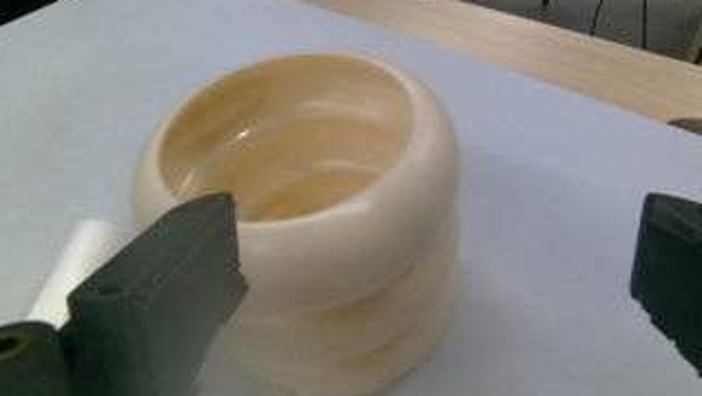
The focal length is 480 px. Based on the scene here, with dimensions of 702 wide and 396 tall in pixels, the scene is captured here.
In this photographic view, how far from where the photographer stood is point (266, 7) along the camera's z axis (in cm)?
41.5

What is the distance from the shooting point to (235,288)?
94 millimetres

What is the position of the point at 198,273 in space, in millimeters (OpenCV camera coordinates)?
(-25, 12, 80)

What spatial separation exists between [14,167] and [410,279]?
0.29m

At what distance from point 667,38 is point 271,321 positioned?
167.2 cm

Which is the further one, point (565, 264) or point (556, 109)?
point (556, 109)

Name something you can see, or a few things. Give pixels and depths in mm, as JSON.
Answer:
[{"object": "cup", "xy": [308, 220], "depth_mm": 124}]

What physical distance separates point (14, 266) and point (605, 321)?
285 mm

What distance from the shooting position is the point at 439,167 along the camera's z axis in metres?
0.14

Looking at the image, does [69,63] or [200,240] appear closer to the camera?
[200,240]

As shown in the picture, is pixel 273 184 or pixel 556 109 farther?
pixel 556 109

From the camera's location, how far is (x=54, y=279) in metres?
0.22

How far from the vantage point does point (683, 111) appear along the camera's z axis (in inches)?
11.52

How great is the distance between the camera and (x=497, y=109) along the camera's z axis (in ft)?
0.94

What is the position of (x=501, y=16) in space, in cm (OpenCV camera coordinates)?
(12.9, -15.6, 39.9)

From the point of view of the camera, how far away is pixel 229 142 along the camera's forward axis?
7.48 inches

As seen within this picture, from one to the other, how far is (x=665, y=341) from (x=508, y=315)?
6.1cm

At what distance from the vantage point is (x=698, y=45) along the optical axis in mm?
1182
